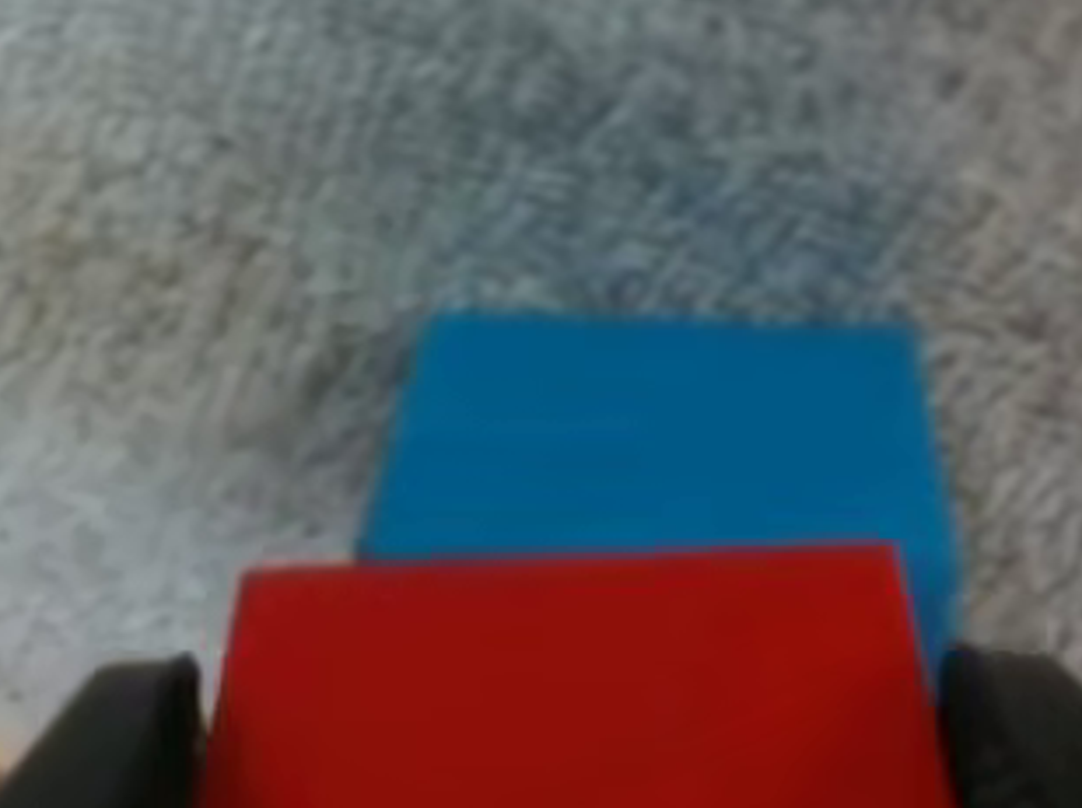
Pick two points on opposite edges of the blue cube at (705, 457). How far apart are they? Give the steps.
Physical span ≈ 4.1 cm
Edges: (404, 398), (947, 505)
Apparent span = √((947 − 404)² + (505 − 398)²) = 553 px
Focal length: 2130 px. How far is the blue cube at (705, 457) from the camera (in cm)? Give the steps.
Distance = focal length × physical span / apparent span = 2130 × 4.1 / 553 = 15.8 cm
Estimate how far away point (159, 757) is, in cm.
11.2
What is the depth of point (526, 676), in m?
0.125
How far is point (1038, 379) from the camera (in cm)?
17.6
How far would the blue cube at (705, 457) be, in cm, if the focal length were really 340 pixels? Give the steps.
Distance = focal length × physical span / apparent span = 340 × 4.1 / 553 = 2.5 cm
